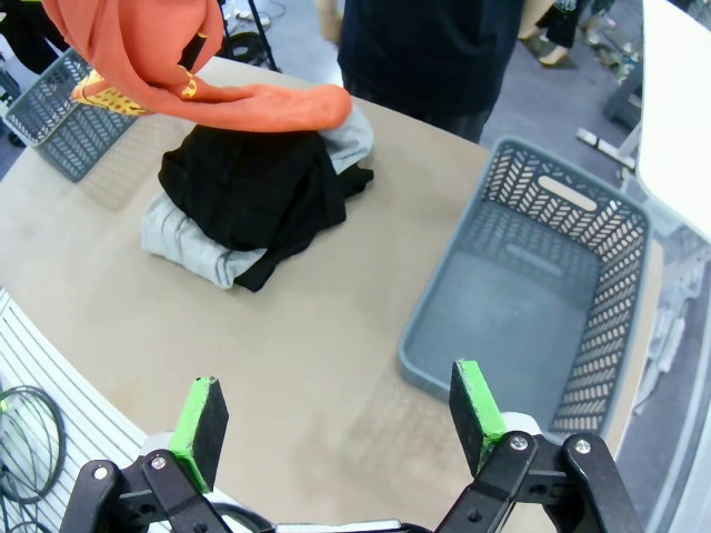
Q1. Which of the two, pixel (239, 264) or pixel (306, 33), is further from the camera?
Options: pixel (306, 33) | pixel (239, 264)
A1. pixel (306, 33)

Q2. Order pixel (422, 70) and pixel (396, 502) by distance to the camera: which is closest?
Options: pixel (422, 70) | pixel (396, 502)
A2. pixel (396, 502)

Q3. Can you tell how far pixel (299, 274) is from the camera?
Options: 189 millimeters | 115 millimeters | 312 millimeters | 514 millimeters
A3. 514 millimeters

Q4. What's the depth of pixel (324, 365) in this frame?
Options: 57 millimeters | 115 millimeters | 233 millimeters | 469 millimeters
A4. 469 millimeters

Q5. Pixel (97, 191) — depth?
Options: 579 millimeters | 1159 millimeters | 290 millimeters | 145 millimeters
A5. 579 millimeters

